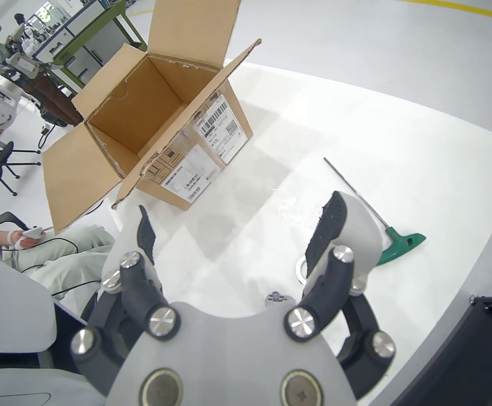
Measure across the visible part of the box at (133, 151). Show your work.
Actual size ≈ 35.1 cm
Endpoints: (76, 219), (230, 37)
Size in pixels = sqrt((230 - 76)^2 + (219 - 37)^2) = 238 px
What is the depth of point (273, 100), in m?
0.433
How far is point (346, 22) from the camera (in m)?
1.414
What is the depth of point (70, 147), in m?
0.378
